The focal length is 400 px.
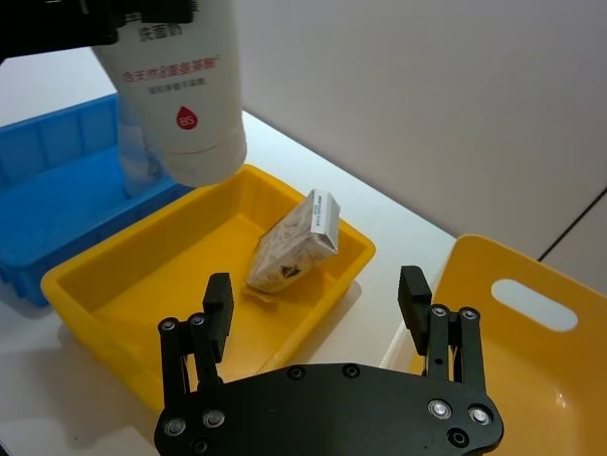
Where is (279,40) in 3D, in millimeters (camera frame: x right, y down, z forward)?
(-33, -265, 554)

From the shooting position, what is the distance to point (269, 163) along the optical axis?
567 mm

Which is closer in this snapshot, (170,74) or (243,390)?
(243,390)

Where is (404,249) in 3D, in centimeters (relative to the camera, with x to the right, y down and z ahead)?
(13.0, 2.7, 50.9)

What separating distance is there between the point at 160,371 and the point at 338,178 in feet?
1.166

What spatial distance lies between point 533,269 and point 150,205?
1.203 ft

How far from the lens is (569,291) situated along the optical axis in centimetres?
36.0

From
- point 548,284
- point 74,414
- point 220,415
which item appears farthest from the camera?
point 548,284

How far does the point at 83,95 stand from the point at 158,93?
52.0cm

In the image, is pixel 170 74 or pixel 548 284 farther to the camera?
pixel 548 284

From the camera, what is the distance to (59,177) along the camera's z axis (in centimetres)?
44.9

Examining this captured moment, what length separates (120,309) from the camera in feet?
1.183

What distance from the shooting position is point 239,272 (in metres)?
0.421

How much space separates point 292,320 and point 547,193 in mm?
328

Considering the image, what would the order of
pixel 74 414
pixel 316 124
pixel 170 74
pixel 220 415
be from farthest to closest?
1. pixel 316 124
2. pixel 74 414
3. pixel 170 74
4. pixel 220 415

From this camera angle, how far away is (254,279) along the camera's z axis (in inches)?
15.26

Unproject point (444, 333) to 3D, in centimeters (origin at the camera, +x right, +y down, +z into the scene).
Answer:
(5.2, 3.9, 14.7)

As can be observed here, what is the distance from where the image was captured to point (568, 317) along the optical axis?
0.463m

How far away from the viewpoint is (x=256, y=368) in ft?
1.154

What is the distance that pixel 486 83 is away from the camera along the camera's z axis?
0.433 metres

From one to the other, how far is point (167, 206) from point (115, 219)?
47 millimetres

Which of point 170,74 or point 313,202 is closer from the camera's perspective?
point 170,74

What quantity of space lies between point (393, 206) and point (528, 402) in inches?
11.06
